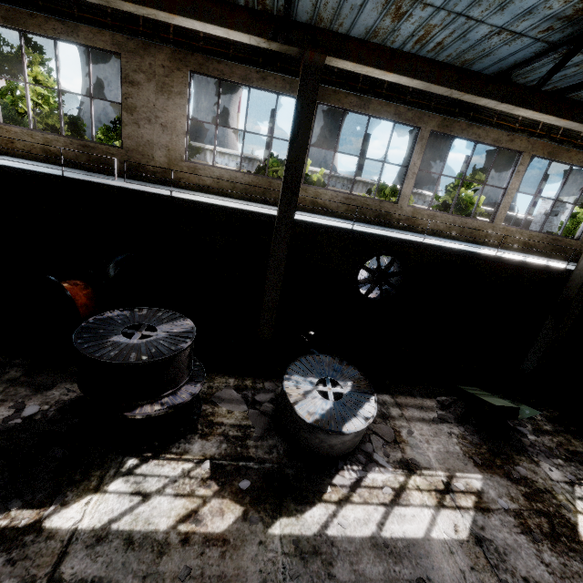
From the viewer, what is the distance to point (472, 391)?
26.7 ft

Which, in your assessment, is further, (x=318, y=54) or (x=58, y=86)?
(x=58, y=86)

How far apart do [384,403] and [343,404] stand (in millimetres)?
2397

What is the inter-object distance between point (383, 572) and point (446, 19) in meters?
11.8

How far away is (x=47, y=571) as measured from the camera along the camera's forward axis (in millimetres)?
3615

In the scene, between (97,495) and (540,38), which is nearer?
(97,495)

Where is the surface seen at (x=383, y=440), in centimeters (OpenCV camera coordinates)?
(210, 338, 661)

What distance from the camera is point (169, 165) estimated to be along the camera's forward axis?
9.92 m

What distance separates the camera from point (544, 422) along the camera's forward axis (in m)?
8.38

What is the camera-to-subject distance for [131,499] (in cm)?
453

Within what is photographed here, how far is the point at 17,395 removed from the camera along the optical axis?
5898 mm

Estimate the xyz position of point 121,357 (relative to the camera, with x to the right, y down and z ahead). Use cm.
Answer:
(-283, 110, 486)

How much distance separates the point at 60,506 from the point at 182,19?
9.31 meters

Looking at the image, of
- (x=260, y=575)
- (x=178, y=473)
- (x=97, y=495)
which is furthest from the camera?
(x=178, y=473)

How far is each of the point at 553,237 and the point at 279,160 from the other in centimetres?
1882

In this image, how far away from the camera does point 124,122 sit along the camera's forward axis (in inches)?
369

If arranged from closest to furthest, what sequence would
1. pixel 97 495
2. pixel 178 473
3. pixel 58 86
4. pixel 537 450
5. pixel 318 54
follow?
pixel 97 495 < pixel 178 473 < pixel 318 54 < pixel 537 450 < pixel 58 86

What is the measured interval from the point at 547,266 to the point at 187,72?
1315cm

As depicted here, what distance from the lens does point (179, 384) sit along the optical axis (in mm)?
5699

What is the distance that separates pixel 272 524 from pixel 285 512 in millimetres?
282

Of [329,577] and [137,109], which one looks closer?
[329,577]

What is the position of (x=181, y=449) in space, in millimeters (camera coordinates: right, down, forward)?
(-2062, 2969, 5477)

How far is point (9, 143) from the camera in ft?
30.6
